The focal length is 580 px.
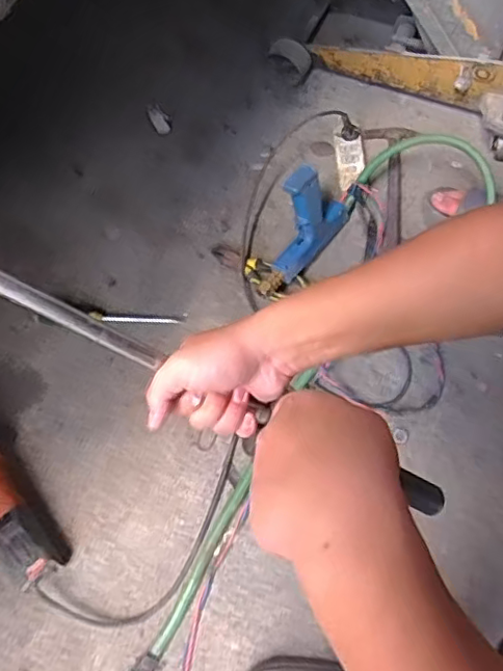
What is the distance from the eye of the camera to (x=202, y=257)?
1058mm

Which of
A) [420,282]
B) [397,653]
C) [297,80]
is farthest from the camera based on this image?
[297,80]

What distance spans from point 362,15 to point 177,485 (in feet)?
3.291

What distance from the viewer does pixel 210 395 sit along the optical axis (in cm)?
50.5

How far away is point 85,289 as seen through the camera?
3.521 feet

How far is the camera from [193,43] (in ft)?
4.073

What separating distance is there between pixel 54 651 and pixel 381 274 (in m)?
0.733

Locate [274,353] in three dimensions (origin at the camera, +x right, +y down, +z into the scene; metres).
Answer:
(0.021, 0.010, 0.482)

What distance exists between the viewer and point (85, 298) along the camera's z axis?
3.512 ft

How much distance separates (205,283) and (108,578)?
0.434 m

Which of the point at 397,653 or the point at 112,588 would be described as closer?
the point at 397,653

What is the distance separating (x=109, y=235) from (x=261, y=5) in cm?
64.2

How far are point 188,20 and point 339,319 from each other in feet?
3.467

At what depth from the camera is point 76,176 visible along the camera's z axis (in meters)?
1.154

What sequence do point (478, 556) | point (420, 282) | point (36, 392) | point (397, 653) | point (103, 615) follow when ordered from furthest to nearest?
point (36, 392) → point (103, 615) → point (478, 556) → point (420, 282) → point (397, 653)

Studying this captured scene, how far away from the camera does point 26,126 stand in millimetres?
1125

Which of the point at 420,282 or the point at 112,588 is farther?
the point at 112,588

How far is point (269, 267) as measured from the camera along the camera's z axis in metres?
1.008

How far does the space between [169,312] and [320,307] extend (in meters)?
0.600

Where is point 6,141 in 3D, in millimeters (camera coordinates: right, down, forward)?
(-451, -368, 1107)

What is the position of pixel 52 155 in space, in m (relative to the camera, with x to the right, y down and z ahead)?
(-0.382, -0.356, 1.145)

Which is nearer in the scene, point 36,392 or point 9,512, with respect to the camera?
point 9,512

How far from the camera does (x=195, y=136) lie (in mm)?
1159
